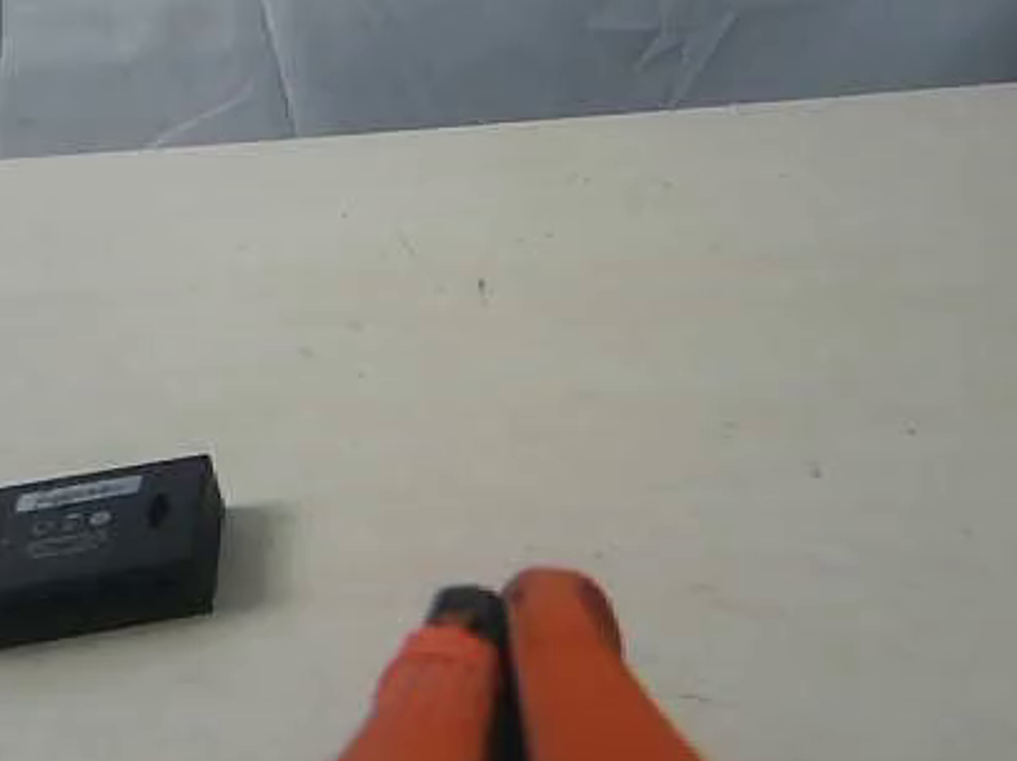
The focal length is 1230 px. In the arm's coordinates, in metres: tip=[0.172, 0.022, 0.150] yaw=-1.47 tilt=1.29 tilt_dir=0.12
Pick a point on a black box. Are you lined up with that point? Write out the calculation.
Black box: pixel (73, 551)
Where the gripper would land if lowered vertically: below the picture
Offset right in the picture: about -0.142 m
Offset up in the picture: about 0.196 m
Picture right, in the arm's axes = (cos(yaw), sin(yaw)) = (cos(-1.47), sin(-1.47)) = (0.101, -0.995)
Picture up, in the arm's axes = (-sin(yaw), cos(yaw)) = (0.995, 0.101)
Move = offset right * picture right + offset up * picture up = -0.142 * (0.101, -0.995) + 0.196 * (0.995, 0.101) = (0.181, 0.161) m
Goal = tip + move = (0.172, 0.022) + (0.181, 0.161) = (0.353, 0.183) m
Length of the move = sqrt(0.181^2 + 0.161^2) = 0.242 m
Lined up (within 0.02 m)? 0.242 >= 0.02, so no
